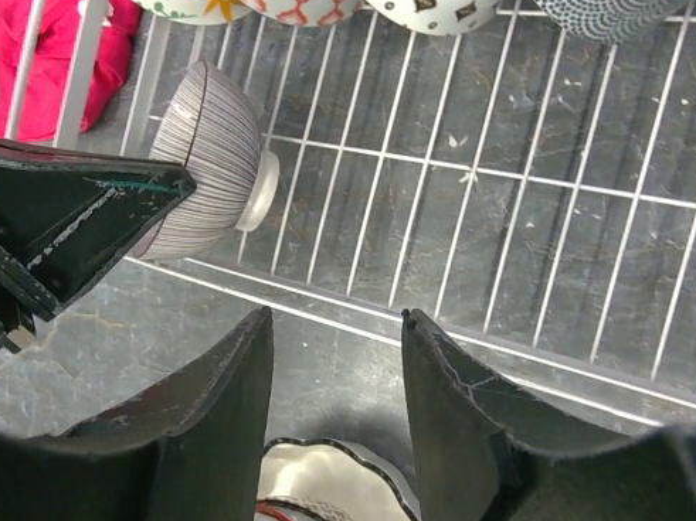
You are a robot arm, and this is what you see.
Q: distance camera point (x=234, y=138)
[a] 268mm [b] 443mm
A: [a]
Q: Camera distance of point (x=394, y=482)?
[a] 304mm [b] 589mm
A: [a]
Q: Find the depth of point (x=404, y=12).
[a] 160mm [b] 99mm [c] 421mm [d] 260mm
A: [d]
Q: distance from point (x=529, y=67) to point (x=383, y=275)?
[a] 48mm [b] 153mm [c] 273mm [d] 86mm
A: [b]
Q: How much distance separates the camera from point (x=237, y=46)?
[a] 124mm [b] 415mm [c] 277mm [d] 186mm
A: [b]
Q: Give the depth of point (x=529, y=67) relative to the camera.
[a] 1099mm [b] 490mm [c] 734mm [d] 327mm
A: [d]
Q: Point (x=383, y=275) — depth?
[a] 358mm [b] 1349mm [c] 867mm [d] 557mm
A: [a]
